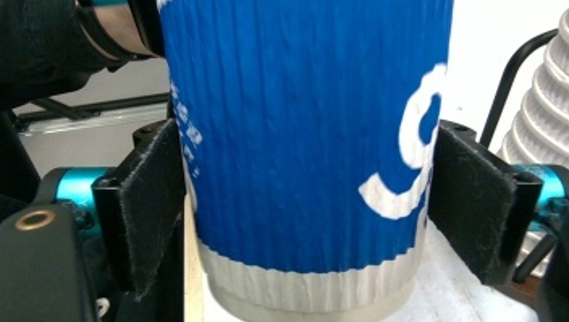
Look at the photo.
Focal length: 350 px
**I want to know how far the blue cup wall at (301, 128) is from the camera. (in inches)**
2.7 in

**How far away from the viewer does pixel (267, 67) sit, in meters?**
0.066 m

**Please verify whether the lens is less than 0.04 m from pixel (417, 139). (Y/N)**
N

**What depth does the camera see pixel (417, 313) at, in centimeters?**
21.5 cm

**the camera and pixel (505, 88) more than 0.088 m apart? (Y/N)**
Y

